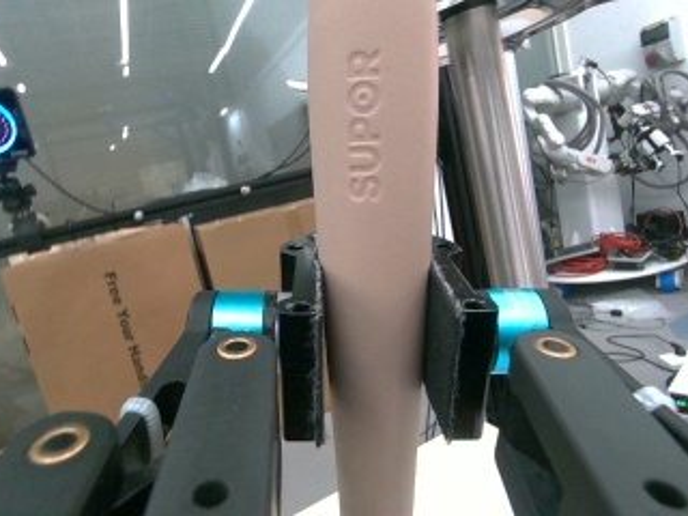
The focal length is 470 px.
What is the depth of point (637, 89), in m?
2.671
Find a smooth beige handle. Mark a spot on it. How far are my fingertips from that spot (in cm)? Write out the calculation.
Where the fingertips would meet: at (356, 284), depth: about 11.2 cm
Smooth beige handle: at (373, 37), depth: about 7.6 cm
Forward = object depth - fingertip depth = 7.6 - 11.2 = -3.6 cm
Right of the fingertips: about 0.0 cm
Down from the fingertips: about -4.2 cm
Total distance = sqrt(forward^2 + right^2 + down^2) = sqrt((-3.6)^2 + 0.0^2 + (-4.2)^2) = 5.5 cm
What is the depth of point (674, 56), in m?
2.637
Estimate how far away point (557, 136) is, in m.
2.422
